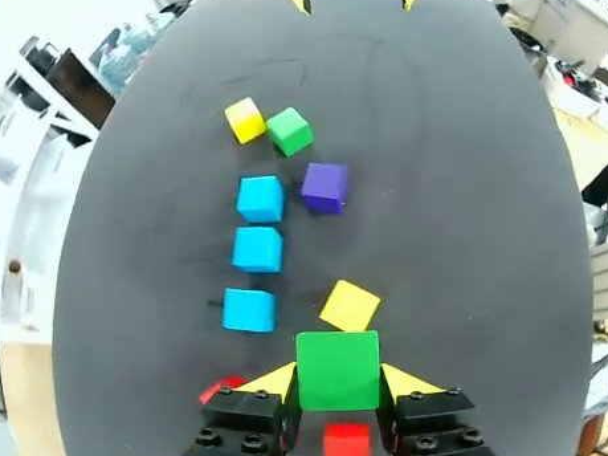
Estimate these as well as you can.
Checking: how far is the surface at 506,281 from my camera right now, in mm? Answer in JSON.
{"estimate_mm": 195}

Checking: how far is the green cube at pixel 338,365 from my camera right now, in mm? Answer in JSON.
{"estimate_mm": 93}

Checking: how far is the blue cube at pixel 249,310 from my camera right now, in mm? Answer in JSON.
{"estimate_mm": 195}

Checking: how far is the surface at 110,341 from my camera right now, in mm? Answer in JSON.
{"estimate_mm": 238}

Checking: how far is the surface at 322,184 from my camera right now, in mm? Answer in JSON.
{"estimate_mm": 218}

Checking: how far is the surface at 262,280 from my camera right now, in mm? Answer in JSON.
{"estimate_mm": 232}

